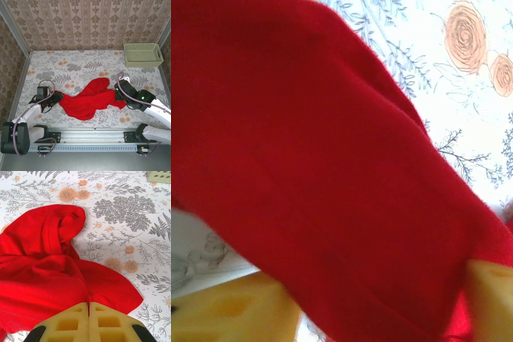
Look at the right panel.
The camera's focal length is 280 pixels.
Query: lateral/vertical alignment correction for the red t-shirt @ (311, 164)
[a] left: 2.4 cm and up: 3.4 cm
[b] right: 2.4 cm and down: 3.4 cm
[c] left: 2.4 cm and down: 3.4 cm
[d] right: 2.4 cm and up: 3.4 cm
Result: a
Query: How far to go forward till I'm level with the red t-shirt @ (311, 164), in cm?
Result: 1.5 cm
